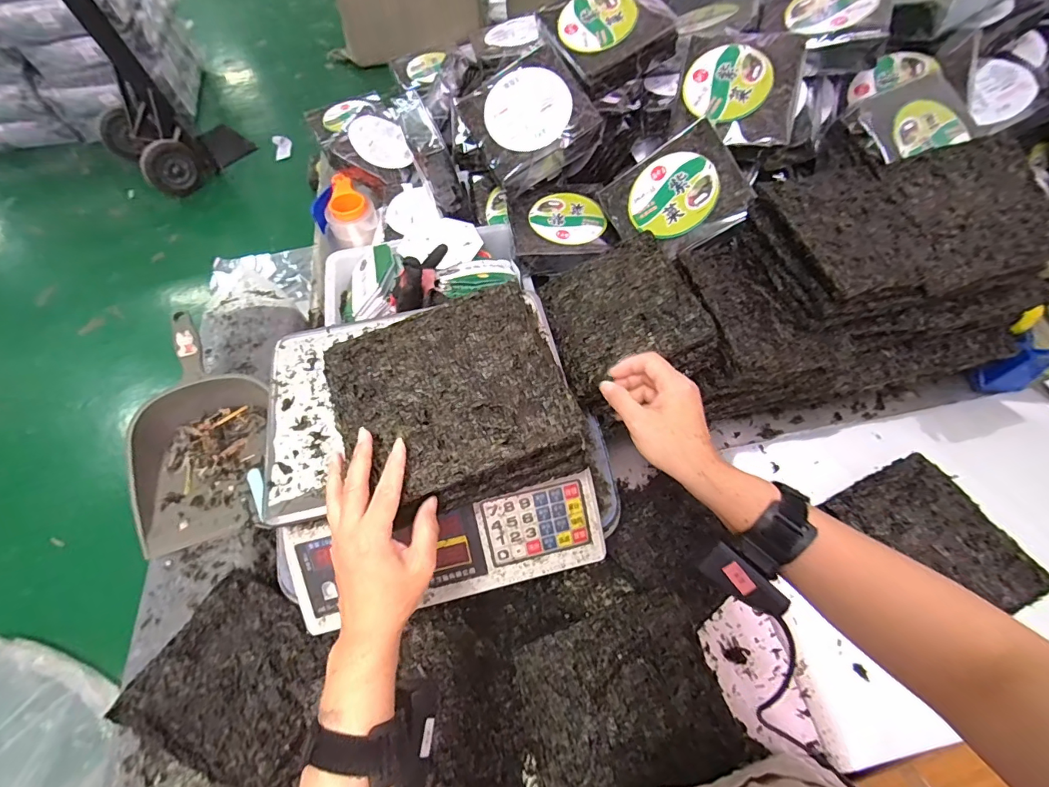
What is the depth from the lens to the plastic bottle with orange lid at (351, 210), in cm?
105.6
